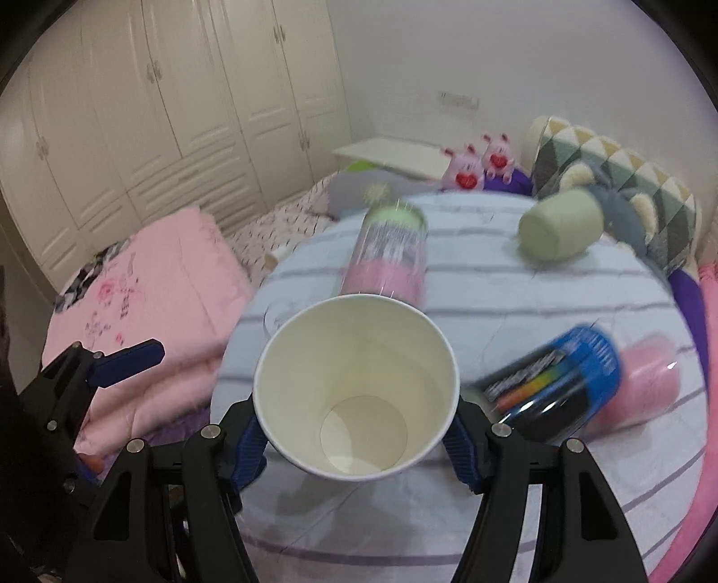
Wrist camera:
Input: Give the depth of the spot at pixel (499, 242) relative to the camera.
Output: The camera depth at the spot at pixel (499, 242) is 28.5 cm.
Input: How far back from the lens is the spot at pixel (217, 172)?
Output: The spot at pixel (217, 172) sits 136.3 cm from the camera.
Input: How distant is the spot at pixel (439, 399) from the spot at pixel (515, 299)?
Output: Measured point to point, the spot at pixel (515, 299) and the spot at pixel (439, 399) are 18.1 cm apart.
Input: Guess how far the spot at pixel (350, 94) is from the lens.
Output: The spot at pixel (350, 94) lies at roughly 146.3 cm from the camera.
Input: Tell me the distance from the viewpoint to the spot at pixel (440, 489).
Output: The distance between the lens and the spot at pixel (440, 489) is 13.7 cm.
Input: Give me the range from the camera to the spot at pixel (439, 399).
Output: Looking through the camera, the spot at pixel (439, 399) is about 9.7 cm away.
Input: Give me the depth of the spot at pixel (304, 206).
Output: The camera depth at the spot at pixel (304, 206) is 130.7 cm.
Input: Where along the depth axis is the spot at pixel (515, 299), counting from the camera?
Output: The z-distance from the camera to the spot at pixel (515, 299) is 22.8 cm.
